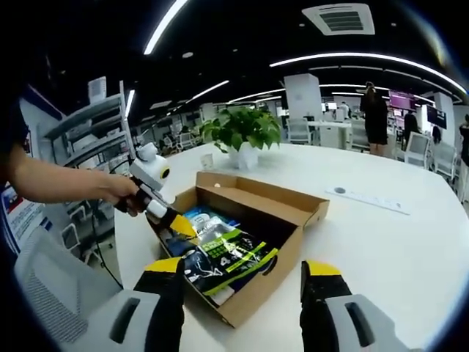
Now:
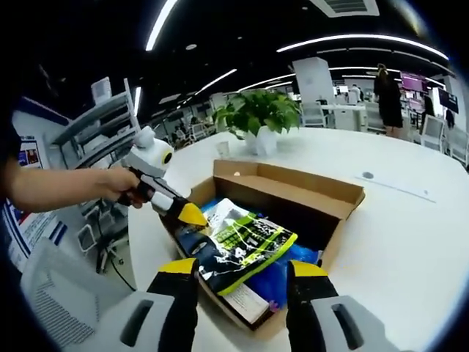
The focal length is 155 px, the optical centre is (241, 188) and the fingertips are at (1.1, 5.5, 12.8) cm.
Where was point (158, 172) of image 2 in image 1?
[156, 185]
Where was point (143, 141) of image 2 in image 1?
[146, 155]
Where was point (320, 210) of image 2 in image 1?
[283, 219]
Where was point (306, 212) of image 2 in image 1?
[271, 220]
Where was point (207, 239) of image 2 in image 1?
[195, 247]
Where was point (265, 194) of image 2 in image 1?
[240, 205]
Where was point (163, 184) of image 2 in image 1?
[159, 196]
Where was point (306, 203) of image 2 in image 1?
[273, 213]
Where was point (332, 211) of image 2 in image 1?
[292, 219]
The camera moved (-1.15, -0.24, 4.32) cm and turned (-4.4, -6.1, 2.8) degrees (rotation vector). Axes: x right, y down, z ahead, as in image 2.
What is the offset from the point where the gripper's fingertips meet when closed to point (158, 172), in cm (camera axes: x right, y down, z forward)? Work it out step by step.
Same point in image 1: (156, 185)
Lens distortion: too large to triangulate
Depth by eye ≈ 24.8 cm
Right of the camera ≈ -14.8 cm
Down from the camera ≈ -2.8 cm
From the fingertips = (right, down, depth) − fingertips = (-14.8, -2.8, 24.8) − (1.1, 5.5, 12.8) = (-15.9, -8.3, 12.0) cm
Between the fingers? no
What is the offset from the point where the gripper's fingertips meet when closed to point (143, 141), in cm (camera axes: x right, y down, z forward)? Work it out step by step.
Same point in image 1: (146, 155)
Lens distortion: too large to triangulate
Depth by eye ≈ 21.1 cm
Right of the camera ≈ -16.3 cm
Down from the camera ≈ -7.8 cm
From the fingertips = (right, down, depth) − fingertips = (-16.3, -7.8, 21.1) − (1.1, 5.5, 12.8) = (-17.4, -13.3, 8.3) cm
Between the fingers? no
